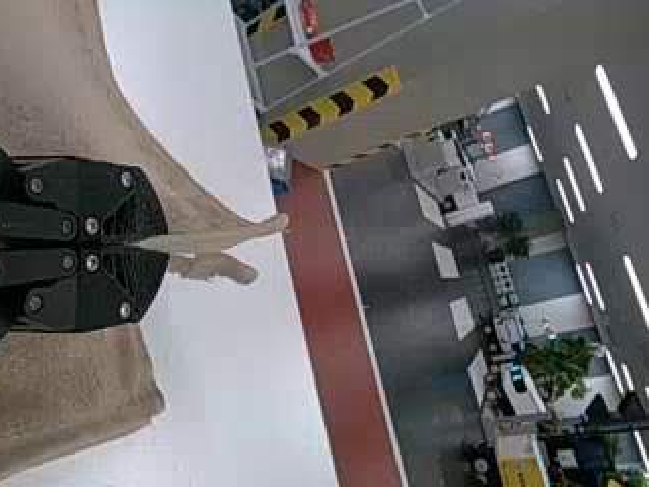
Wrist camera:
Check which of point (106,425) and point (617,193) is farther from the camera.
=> Point (617,193).
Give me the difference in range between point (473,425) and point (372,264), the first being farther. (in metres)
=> Roughly 1.6 meters.
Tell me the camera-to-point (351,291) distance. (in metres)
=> Roughly 3.2 meters.
